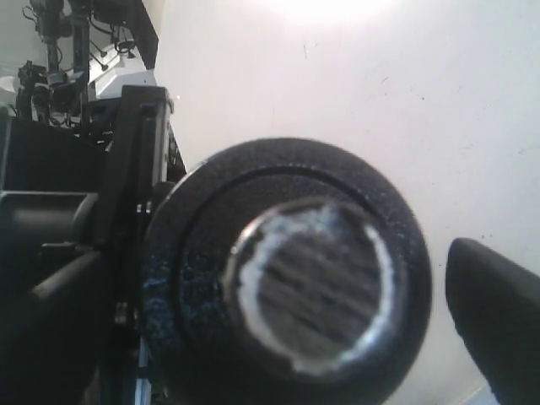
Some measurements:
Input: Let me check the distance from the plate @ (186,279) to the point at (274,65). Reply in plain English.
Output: distance from the plate @ (186,279) to the point at (274,65) is roughly 0.334 m
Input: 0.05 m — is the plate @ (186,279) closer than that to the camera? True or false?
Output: False.
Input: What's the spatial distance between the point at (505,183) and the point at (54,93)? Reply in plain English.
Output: The distance from the point at (505,183) to the point at (54,93) is 1.393 m.
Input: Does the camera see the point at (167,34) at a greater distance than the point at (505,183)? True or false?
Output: True.
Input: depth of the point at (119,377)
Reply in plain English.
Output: From the lens, the point at (119,377) is about 0.113 m away.
